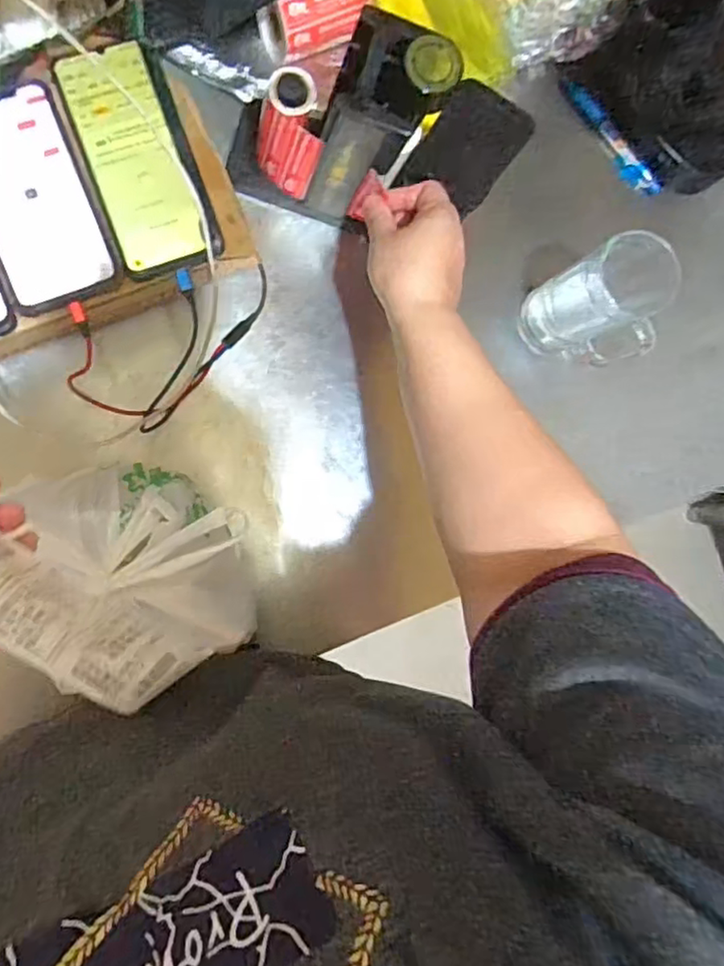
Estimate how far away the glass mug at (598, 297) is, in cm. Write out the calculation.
Opposite edges: (529, 350), (675, 253)
True size across the line of sight ≈ 16.0 cm
Size in pixels = sqrt((675 - 529)^2 + (350 - 253)^2) = 175 px
Focal length ≈ 640 px
Depth = focal length * true size / size in pixels = 640 * 16.0 / 175 = 58.5 cm
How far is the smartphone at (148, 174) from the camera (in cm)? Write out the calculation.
Opposite edges: (98, 54), (181, 266)
True size across the line of sight ≈ 16.7 cm
Size in pixels = sqrt((181 - 98)^2 + (266 - 54)^2) = 228 px
Depth = focal length * true size / size in pixels = 640 * 16.7 / 228 = 46.9 cm
